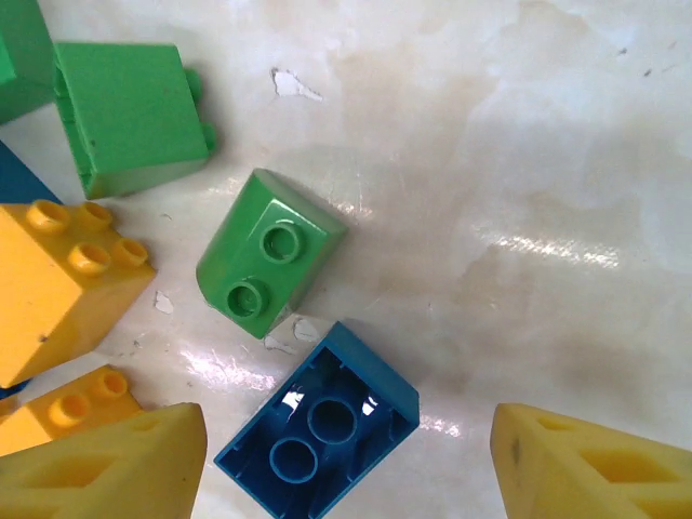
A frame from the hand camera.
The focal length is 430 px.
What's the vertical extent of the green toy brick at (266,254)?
about 33 millimeters
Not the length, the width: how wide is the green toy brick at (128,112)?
about 38 millimeters
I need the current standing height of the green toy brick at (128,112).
about 32 millimeters
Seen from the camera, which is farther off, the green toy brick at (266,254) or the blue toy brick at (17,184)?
the blue toy brick
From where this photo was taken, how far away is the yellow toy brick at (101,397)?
about 131 millimeters
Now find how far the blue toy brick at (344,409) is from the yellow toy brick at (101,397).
about 77 millimeters
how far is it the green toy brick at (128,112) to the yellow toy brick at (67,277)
about 44 millimeters
